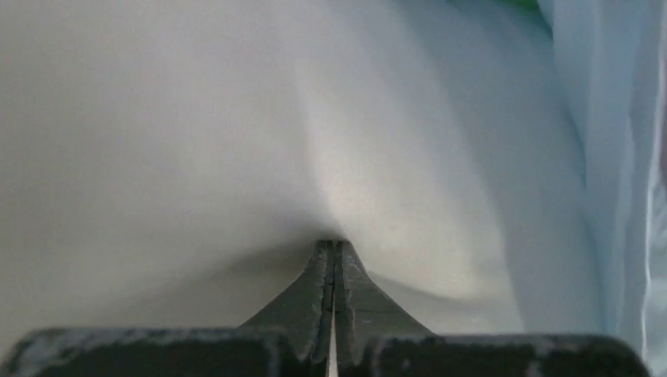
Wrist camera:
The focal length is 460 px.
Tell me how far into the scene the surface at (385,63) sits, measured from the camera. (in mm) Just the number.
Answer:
179
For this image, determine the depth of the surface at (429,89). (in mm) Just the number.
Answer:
187
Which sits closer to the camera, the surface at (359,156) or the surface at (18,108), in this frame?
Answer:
surface at (18,108)
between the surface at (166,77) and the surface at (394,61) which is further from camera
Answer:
surface at (394,61)
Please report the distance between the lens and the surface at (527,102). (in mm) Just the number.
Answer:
213
